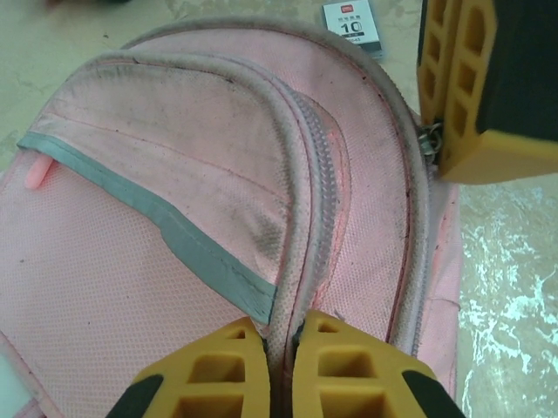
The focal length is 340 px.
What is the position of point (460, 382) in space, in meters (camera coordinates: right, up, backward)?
(0.111, -0.105, -0.201)

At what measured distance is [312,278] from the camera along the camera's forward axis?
8.6cm

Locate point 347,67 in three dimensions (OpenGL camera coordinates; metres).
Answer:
(0.025, 0.048, -0.116)

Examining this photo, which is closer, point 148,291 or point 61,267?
point 148,291

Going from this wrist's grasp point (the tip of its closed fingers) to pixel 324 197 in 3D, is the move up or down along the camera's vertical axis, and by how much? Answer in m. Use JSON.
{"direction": "up", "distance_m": 0.037}

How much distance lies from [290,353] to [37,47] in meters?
0.49

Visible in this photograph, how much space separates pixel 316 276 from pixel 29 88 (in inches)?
16.99

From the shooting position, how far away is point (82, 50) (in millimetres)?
391

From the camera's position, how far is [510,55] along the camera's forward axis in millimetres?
71

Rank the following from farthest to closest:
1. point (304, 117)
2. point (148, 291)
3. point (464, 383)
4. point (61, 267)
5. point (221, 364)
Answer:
point (464, 383)
point (61, 267)
point (148, 291)
point (304, 117)
point (221, 364)

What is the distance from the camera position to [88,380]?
0.489ft

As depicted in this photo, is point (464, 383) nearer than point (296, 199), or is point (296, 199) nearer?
point (296, 199)

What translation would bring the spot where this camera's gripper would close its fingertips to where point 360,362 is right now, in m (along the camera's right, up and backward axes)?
(0.017, 0.002, 0.024)

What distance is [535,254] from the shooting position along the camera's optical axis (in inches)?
8.96

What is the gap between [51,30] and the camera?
1.372ft

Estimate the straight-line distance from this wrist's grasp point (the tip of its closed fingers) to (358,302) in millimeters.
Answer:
26

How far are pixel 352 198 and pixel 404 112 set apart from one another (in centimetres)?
3.1

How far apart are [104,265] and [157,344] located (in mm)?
49

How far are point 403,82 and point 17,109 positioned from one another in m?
0.40

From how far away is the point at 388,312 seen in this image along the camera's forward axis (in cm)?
10.1

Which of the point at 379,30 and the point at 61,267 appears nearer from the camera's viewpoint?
the point at 61,267

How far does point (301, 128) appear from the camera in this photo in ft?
0.32

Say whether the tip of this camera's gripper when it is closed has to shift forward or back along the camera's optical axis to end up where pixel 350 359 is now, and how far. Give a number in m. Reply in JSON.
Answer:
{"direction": "back", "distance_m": 0.022}

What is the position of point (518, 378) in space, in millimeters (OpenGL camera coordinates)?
(143, -101, -198)

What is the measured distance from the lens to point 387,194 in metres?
0.11

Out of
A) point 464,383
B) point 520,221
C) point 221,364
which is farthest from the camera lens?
point 520,221

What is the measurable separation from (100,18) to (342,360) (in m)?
0.49
